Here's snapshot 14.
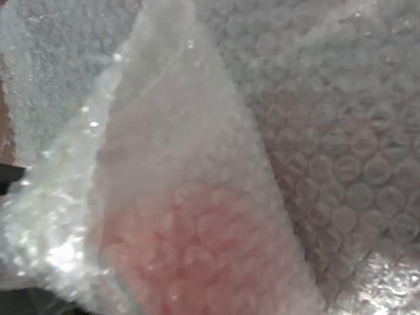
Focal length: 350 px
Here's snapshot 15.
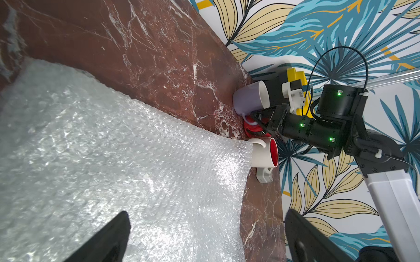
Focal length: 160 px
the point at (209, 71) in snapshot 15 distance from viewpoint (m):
0.401
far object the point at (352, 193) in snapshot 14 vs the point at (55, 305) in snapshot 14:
point at (352, 193) in snapshot 14
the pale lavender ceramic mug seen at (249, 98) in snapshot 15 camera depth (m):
0.447
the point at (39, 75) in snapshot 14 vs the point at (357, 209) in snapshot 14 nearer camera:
point at (357, 209) in snapshot 14
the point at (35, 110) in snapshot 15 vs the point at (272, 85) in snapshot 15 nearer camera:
point at (35, 110) in snapshot 15
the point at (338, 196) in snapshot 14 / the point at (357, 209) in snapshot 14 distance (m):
0.009
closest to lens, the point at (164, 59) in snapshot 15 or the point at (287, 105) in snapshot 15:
point at (164, 59) in snapshot 15
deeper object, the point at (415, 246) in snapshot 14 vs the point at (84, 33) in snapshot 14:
point at (84, 33) in snapshot 14
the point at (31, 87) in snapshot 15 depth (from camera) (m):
0.123
